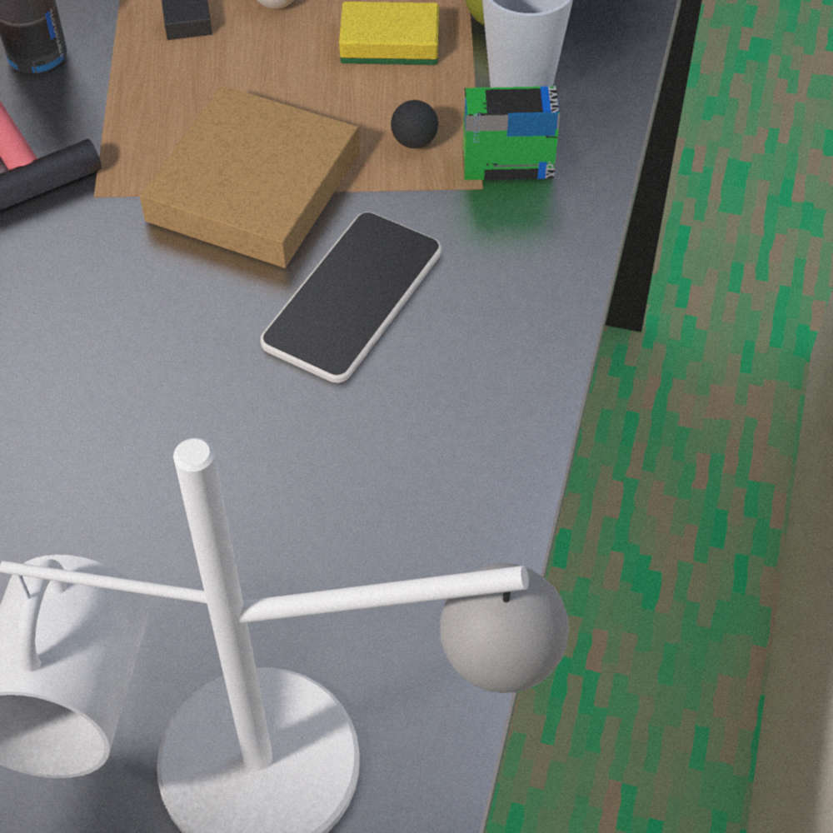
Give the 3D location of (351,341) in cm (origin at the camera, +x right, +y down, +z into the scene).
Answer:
(-4.9, -5.6, 117.0)

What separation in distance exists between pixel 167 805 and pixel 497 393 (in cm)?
38.7

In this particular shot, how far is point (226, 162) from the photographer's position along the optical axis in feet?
4.094

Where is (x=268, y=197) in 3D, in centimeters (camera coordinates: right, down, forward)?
(-11.7, -17.3, 122.5)

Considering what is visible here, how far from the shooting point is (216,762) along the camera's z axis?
3.172 feet

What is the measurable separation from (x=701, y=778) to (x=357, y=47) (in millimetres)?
1050

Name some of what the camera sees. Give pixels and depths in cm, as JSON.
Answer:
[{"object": "box", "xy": [510, 132], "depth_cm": 123.5}, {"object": "sponge", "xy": [389, 33], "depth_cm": 134.7}]

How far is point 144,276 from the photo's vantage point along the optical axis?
121.9 cm

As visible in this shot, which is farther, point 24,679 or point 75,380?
point 75,380

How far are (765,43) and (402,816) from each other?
2.081 metres

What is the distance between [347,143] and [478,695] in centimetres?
48.6

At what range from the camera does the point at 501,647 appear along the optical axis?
0.772 m

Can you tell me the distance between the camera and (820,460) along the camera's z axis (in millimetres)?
1912

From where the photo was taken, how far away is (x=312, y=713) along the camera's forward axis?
98.6 centimetres

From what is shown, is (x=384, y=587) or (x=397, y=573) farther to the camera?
(x=397, y=573)

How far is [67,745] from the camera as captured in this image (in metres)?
0.897

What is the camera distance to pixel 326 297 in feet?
3.921

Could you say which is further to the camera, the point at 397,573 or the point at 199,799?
the point at 397,573
